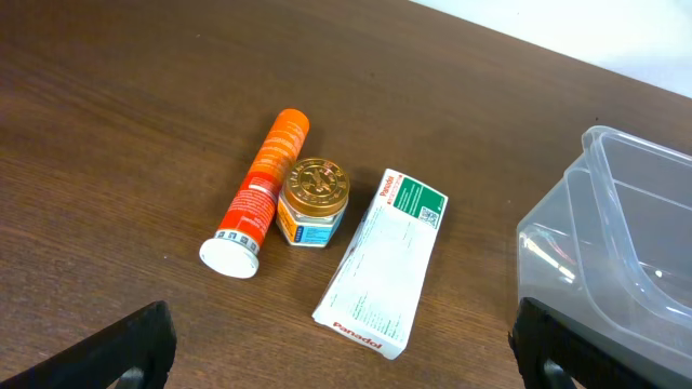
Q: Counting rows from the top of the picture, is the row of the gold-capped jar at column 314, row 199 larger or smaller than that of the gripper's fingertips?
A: The row number is smaller for the gold-capped jar at column 314, row 199.
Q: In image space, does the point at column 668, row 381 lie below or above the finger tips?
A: The point at column 668, row 381 appears below the finger tips in the image.
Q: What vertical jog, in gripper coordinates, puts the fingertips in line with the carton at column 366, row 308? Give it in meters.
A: The up/down move of the end effector in its own frame that lines it up with the carton at column 366, row 308 is 0.070 meters down.
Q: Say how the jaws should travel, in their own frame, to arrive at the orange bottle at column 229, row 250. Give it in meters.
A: Shift 0.066 meters left, 0.042 meters down and 0.092 meters forward.
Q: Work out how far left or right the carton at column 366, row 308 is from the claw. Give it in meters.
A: For the carton at column 366, row 308: 0.011 meters right.
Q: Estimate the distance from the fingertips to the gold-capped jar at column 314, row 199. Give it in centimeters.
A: Estimated at 11.4 centimeters.
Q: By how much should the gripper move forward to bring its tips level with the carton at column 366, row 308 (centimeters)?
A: Roughly 7.6 centimeters.
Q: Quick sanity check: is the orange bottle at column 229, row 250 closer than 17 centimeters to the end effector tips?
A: Yep
